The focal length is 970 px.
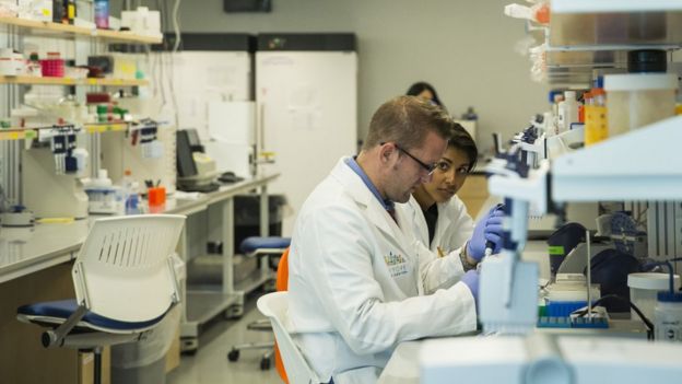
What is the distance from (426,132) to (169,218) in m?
1.59

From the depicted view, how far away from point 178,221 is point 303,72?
15.0ft

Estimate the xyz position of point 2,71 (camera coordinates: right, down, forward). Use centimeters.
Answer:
(-142, -50, 405)

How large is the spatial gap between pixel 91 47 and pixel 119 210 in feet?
4.31

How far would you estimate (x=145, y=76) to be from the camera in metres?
5.83

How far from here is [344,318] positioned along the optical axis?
229 cm

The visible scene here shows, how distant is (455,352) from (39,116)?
3729 millimetres

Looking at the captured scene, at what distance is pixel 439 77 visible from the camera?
8.77 meters

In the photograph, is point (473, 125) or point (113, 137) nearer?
point (113, 137)

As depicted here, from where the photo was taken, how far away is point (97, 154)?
18.3ft

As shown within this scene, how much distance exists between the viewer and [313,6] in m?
8.87

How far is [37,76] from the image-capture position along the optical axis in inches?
171

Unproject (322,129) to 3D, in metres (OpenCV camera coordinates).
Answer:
(-0.15, -0.53, 8.30)

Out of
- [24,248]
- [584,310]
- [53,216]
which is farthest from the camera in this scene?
[53,216]

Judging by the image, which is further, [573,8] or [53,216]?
[53,216]

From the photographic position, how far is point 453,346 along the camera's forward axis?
49.4 inches

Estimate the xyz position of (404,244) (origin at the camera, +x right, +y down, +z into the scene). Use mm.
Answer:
(176, 145, 2672)

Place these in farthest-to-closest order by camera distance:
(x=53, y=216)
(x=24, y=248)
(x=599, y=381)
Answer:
1. (x=53, y=216)
2. (x=24, y=248)
3. (x=599, y=381)

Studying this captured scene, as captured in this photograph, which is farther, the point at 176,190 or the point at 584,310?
the point at 176,190

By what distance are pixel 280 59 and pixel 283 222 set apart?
1.40 meters

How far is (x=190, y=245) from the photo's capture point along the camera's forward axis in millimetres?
7992

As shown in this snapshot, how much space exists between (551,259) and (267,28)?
247 inches

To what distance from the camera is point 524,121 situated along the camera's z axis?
8.68 metres
